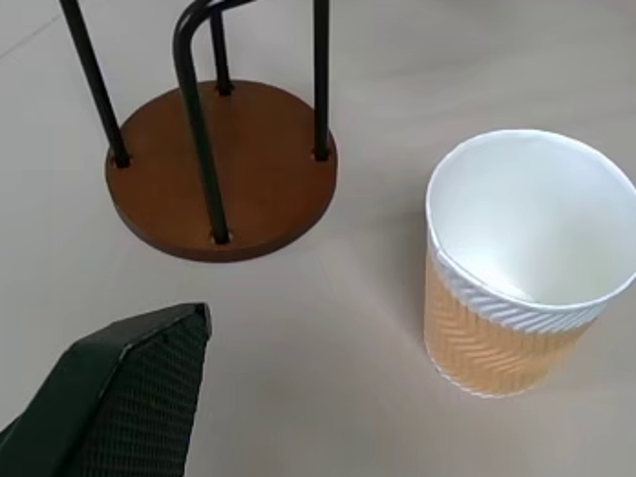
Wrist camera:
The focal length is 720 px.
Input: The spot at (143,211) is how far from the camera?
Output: 322 millimetres
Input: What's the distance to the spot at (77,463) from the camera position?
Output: 65 millimetres
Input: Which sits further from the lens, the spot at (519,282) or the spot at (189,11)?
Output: the spot at (519,282)
